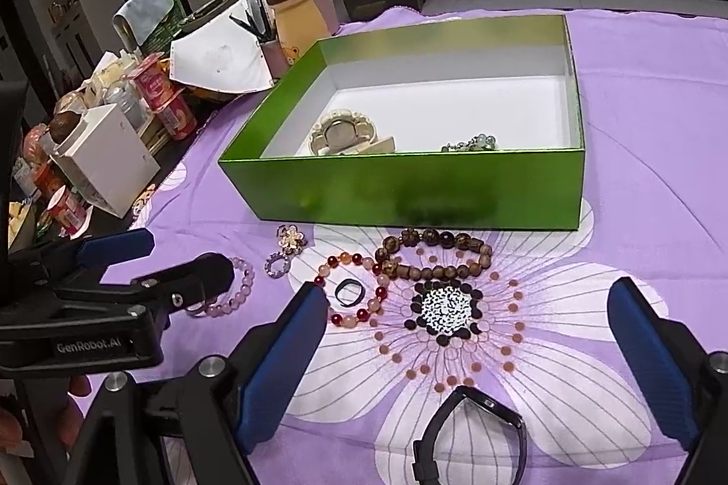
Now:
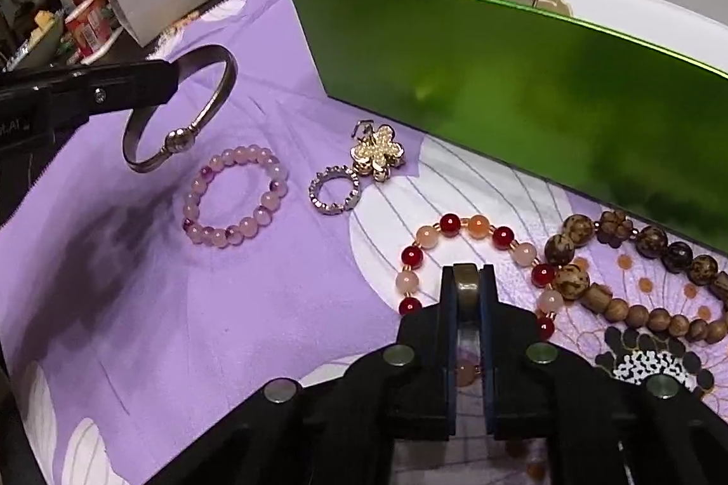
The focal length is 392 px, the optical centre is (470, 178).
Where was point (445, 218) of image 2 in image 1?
[329, 259]
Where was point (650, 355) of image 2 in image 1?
[440, 290]
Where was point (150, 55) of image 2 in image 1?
[134, 224]
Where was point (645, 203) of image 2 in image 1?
[427, 219]
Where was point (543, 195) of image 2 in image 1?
[374, 233]
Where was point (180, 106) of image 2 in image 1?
[175, 251]
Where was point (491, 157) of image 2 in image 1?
[347, 224]
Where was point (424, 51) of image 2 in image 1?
[295, 185]
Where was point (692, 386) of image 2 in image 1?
[468, 299]
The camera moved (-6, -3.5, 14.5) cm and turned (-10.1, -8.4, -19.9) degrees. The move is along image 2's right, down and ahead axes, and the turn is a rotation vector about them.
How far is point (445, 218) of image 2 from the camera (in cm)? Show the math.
Match in image 1: (329, 259)
Lens distortion: too large to triangulate
Depth ≈ 14.0 cm
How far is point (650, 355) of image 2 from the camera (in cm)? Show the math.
Match in image 1: (440, 290)
Lens distortion: too large to triangulate
Depth ≈ 11.2 cm
